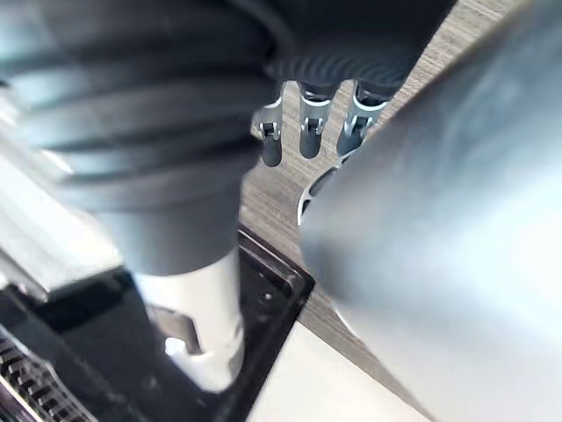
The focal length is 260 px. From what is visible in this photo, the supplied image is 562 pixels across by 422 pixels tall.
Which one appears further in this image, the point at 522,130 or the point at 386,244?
the point at 386,244

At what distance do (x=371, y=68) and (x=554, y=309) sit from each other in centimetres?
8.6

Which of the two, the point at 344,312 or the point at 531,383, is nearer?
the point at 531,383

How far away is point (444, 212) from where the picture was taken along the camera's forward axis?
0.08 metres

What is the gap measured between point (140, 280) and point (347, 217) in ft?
0.24

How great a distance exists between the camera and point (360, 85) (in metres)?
0.12

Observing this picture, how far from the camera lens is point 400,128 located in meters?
0.09

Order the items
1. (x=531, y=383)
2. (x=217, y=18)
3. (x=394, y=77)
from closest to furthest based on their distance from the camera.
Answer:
(x=217, y=18)
(x=531, y=383)
(x=394, y=77)

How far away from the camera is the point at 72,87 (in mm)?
46

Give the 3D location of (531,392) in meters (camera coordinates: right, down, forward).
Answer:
(0.072, 0.048, 0.071)

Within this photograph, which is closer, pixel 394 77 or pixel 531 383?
pixel 531 383

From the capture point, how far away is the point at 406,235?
8.6 centimetres

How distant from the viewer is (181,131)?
56 mm

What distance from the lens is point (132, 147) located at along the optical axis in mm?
55

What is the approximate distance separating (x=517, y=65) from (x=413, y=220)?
47 millimetres

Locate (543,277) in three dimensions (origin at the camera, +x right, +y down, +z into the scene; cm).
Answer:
(6.8, 1.4, 6.6)

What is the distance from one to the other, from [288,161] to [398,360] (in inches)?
25.66

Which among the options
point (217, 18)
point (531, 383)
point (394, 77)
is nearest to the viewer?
point (217, 18)

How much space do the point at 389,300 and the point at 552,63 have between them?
78mm

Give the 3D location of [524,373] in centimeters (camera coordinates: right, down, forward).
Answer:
(6.9, 4.2, 7.2)

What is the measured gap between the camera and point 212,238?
75 mm

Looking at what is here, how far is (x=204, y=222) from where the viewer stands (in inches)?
2.79

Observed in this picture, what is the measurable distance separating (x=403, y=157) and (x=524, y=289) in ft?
0.16
